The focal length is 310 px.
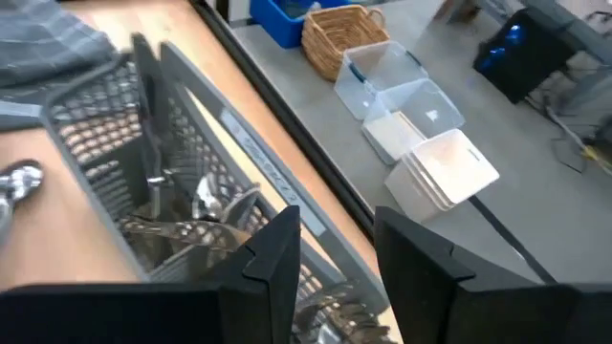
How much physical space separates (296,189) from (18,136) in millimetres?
369

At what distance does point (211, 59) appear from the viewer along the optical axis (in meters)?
0.509

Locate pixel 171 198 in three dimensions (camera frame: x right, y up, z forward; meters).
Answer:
(-0.122, -0.026, 0.284)

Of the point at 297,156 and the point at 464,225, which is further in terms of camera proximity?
the point at 464,225

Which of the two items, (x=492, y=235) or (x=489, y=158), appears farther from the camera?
(x=489, y=158)

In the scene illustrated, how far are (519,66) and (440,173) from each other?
1.543m

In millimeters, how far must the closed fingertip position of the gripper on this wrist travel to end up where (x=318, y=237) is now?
79

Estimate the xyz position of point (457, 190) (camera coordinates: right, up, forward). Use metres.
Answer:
(0.648, -0.089, 1.316)

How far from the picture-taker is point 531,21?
6.865 feet

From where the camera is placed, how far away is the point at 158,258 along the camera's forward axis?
29.4 centimetres

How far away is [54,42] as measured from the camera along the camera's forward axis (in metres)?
0.398

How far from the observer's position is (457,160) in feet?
4.669

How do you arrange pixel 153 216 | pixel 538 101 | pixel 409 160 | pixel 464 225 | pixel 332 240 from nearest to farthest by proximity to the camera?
pixel 332 240, pixel 153 216, pixel 409 160, pixel 464 225, pixel 538 101

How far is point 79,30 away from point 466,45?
115.47 inches

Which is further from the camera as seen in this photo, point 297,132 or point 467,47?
point 467,47

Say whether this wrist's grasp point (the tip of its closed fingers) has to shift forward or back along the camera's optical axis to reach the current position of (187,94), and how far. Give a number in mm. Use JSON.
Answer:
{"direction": "forward", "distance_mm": 122}

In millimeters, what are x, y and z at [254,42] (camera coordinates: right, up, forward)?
(-302, 765, 1865)

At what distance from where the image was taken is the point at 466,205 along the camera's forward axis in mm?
1667

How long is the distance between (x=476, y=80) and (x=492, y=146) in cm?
66.6

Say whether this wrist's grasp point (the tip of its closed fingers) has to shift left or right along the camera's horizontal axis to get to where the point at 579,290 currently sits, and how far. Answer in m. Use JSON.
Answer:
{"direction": "right", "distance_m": 0.021}

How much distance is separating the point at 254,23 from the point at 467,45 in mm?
1851

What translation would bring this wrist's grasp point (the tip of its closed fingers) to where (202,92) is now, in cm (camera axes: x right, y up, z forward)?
(-8.0, 7.1, 10.0)

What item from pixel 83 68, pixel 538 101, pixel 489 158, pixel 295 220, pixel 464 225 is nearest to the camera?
pixel 295 220

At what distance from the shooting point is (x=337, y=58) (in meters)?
1.727

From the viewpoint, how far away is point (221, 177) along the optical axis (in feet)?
0.808

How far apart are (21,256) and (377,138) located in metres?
1.552

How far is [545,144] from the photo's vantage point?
2187 millimetres
